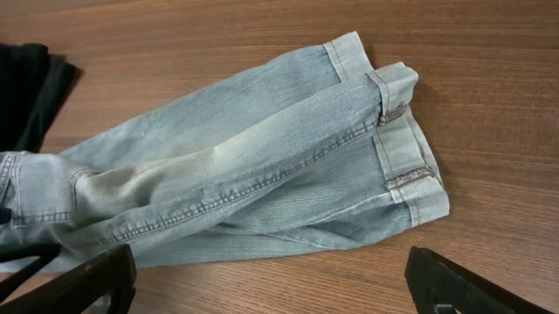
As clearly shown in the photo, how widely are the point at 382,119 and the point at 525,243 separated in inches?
5.58

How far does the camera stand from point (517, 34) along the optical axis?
0.844 feet

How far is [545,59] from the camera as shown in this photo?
245 mm

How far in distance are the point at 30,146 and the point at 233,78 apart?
0.317 metres

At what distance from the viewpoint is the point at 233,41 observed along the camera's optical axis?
350mm

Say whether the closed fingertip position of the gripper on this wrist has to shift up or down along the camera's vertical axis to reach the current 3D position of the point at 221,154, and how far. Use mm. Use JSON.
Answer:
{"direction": "up", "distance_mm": 36}

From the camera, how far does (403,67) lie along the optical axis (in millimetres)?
253

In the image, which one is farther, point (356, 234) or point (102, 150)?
point (102, 150)

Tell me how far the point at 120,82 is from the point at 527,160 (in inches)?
18.12

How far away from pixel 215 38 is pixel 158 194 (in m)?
0.209

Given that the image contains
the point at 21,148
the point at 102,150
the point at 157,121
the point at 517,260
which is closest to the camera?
the point at 517,260

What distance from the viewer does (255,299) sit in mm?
255

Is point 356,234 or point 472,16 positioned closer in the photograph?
point 356,234

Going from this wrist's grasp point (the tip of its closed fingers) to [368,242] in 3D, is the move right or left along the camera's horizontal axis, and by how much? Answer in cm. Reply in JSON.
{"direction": "right", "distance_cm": 7.7}

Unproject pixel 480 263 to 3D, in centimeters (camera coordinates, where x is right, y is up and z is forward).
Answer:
(15.7, -8.3, 21.6)

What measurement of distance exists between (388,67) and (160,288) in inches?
12.12

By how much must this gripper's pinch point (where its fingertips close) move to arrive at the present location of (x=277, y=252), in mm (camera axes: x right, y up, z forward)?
(1, -53, 163)

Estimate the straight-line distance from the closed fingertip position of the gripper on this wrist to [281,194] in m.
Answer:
0.167

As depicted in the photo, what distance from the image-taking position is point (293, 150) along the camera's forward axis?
0.818ft

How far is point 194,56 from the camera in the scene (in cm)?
36.1

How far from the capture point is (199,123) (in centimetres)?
32.0

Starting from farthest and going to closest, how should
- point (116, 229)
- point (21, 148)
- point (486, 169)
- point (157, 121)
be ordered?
point (21, 148) > point (157, 121) > point (116, 229) > point (486, 169)

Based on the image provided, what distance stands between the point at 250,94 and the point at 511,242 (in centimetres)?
25.9

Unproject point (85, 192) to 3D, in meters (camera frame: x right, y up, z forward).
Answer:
(-0.178, -0.034, 0.262)

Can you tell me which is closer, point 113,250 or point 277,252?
point 113,250

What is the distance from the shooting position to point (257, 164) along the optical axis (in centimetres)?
25.4

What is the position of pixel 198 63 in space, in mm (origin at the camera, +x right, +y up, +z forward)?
(-98, 117, 356)
